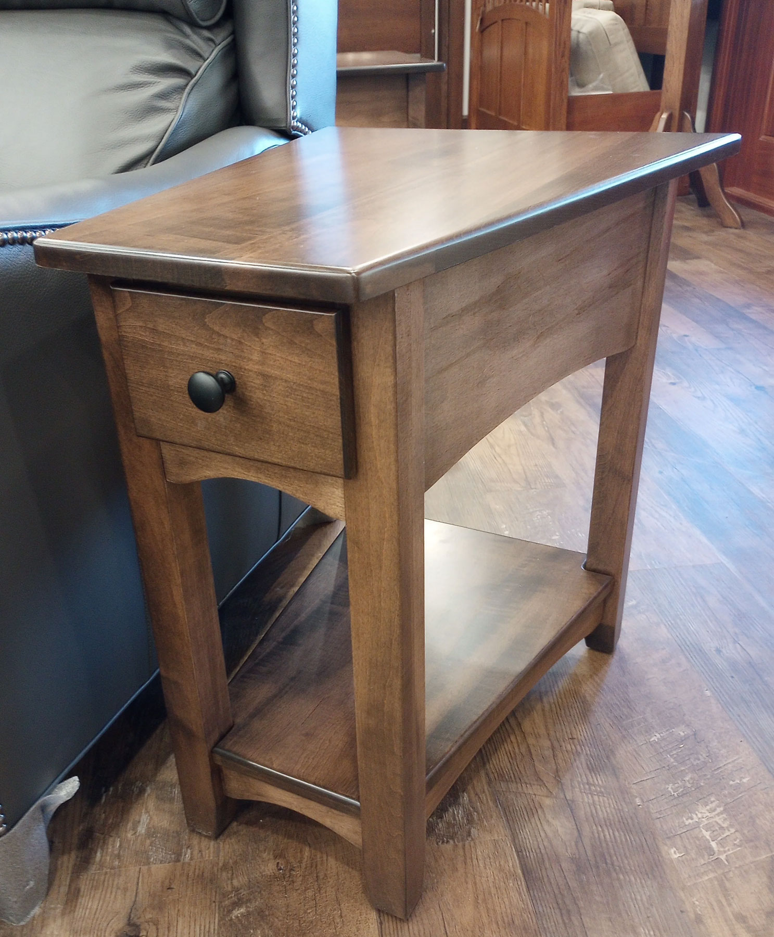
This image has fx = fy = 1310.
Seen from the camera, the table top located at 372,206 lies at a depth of 1.14 meters.
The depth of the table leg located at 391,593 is 1.13 meters.
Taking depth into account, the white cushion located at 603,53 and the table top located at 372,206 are 2.98 meters apart.
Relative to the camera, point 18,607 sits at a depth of 1.25 meters.
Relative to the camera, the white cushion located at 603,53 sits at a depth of 3.87 meters.
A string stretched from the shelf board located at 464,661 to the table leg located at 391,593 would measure 0.38 meters.
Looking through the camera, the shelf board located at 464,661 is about 1.49 meters away.
